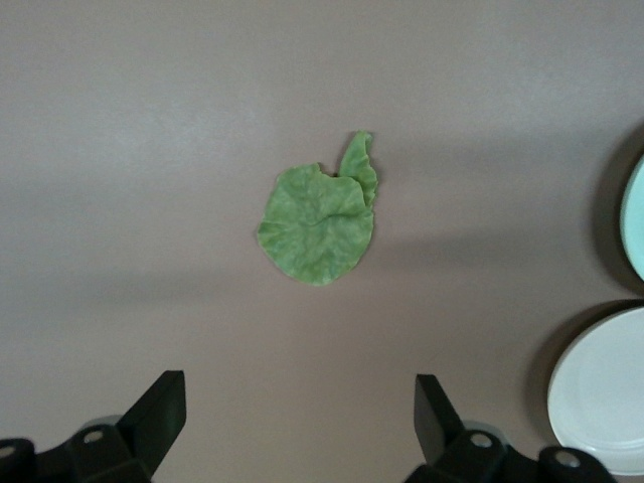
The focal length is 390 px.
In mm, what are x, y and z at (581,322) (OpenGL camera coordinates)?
(265, -80, -401)

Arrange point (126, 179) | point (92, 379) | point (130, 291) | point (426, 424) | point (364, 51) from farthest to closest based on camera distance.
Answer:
point (92, 379) → point (130, 291) → point (126, 179) → point (364, 51) → point (426, 424)

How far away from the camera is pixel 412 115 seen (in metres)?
0.350

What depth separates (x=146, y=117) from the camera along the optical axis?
350 millimetres

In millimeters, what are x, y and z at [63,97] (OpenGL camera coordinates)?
(-234, 133, -346)

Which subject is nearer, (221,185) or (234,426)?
(221,185)

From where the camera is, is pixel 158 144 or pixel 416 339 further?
pixel 416 339

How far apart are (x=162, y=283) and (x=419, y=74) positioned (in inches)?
12.35

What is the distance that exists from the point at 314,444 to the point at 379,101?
0.370 meters

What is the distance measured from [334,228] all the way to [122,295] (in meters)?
0.227

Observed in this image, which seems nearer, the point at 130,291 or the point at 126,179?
the point at 126,179

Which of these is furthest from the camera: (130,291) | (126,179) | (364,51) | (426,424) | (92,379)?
(92,379)

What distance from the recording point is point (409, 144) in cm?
35.7

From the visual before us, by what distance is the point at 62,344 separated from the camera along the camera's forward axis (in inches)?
16.08

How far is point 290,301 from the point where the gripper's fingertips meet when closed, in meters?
0.233

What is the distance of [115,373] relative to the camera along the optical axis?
41.7 centimetres

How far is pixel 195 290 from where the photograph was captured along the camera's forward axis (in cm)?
39.3

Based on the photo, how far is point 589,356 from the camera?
0.403 meters

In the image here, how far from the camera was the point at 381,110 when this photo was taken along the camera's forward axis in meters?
0.349

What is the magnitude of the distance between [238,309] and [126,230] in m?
0.134

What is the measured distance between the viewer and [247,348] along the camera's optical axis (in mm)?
409

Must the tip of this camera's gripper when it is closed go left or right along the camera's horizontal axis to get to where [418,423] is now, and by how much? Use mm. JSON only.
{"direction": "right", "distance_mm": 45}

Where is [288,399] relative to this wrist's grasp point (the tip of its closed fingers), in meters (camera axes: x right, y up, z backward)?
(-0.030, -0.106, -0.260)

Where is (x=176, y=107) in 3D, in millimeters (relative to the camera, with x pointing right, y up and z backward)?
(-133, 124, -348)

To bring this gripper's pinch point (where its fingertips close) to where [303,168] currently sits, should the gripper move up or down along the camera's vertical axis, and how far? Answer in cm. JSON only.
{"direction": "up", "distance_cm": 13.4}

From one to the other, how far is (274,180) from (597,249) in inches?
12.70

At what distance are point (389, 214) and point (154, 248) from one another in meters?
0.232
